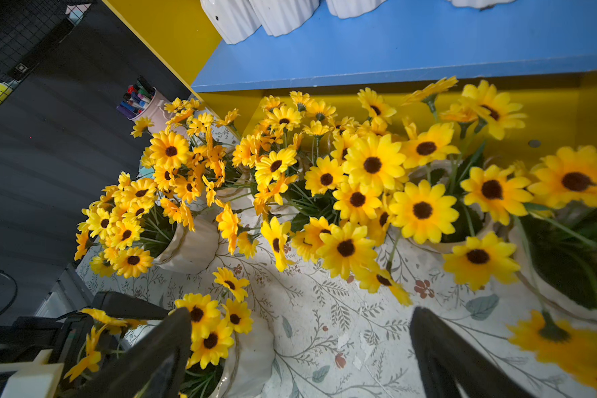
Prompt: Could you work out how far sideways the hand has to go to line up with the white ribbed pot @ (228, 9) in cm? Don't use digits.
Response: left by twelve centimetres

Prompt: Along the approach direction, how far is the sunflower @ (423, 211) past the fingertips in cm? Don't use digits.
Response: seven centimetres

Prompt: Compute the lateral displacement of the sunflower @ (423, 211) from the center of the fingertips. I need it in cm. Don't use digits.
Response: right by eight centimetres

